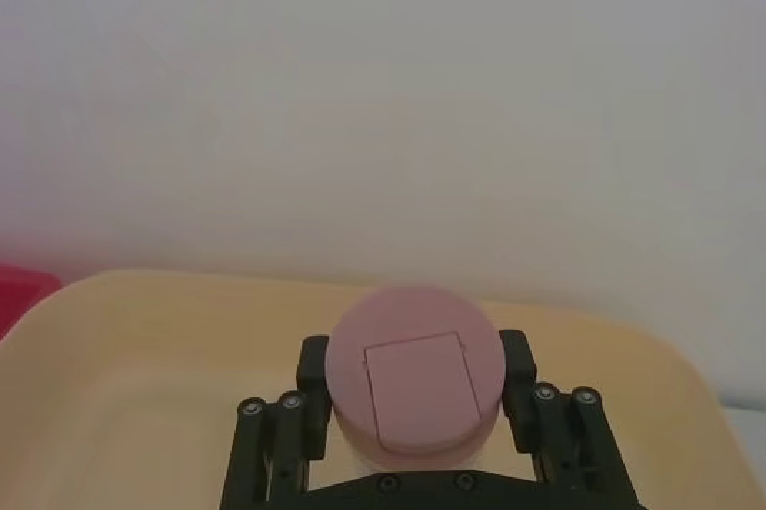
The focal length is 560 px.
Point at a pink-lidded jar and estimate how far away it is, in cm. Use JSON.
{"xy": [405, 409], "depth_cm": 15.1}
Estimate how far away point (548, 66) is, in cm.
25.9
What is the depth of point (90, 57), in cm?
27.4
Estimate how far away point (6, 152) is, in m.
0.311
